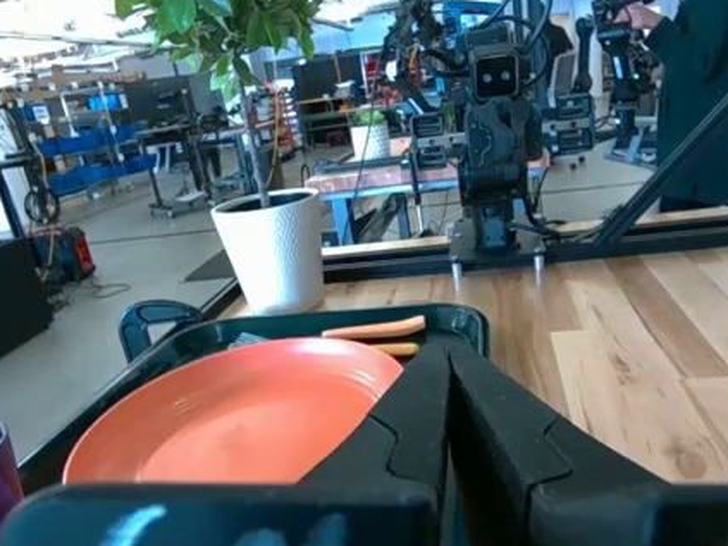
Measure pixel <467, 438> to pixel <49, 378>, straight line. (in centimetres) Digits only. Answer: 341.7
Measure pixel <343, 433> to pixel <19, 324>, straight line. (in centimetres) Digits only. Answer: 374.2
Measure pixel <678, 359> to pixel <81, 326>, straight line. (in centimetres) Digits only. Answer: 389.5
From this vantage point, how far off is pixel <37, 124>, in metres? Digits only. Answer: 5.012
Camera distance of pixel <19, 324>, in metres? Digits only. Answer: 3.533
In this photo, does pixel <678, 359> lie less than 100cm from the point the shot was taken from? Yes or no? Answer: yes
